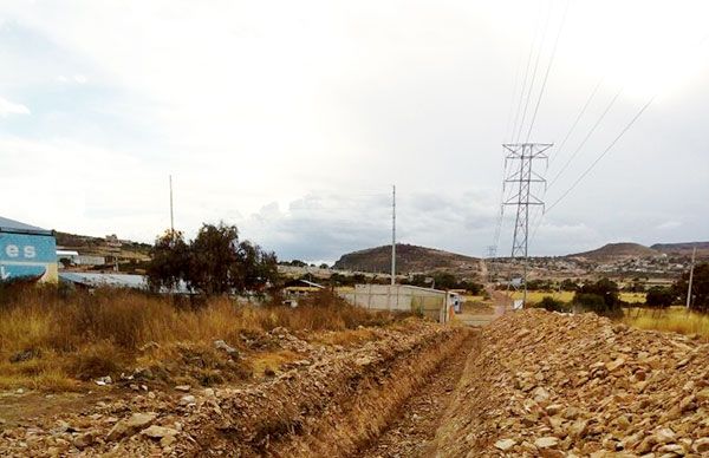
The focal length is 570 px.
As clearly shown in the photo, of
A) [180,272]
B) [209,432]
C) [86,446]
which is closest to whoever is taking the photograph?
[86,446]

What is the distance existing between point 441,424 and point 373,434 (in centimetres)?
194

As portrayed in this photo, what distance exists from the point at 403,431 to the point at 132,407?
26.0 ft

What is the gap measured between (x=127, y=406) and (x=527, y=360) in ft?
32.7

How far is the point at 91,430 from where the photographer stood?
763 centimetres

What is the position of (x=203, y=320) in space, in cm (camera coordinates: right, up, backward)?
(-425, -259, -1606)

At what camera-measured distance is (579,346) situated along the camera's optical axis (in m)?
12.8

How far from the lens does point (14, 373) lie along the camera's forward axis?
1018cm

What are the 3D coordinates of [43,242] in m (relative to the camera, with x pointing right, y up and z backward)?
(-22.42, -0.98, -40.97)

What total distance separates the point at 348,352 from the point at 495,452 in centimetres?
1042

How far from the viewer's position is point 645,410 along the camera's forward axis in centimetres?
727

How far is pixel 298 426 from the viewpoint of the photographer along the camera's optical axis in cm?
1098

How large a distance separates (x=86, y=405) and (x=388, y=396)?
378 inches

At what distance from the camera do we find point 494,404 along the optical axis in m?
10.8

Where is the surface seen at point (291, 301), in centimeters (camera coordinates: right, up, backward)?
(-385, -443, -3466)

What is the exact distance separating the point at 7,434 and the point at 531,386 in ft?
29.0

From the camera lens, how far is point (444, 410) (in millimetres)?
16781

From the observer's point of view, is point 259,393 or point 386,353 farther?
point 386,353

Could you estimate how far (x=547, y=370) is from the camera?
11930 millimetres

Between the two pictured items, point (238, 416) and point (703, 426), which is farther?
point (238, 416)

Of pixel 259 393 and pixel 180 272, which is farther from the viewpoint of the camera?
pixel 180 272

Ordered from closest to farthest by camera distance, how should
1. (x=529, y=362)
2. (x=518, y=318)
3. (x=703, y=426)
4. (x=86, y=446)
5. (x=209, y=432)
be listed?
(x=703, y=426), (x=86, y=446), (x=209, y=432), (x=529, y=362), (x=518, y=318)

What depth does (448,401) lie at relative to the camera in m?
18.0
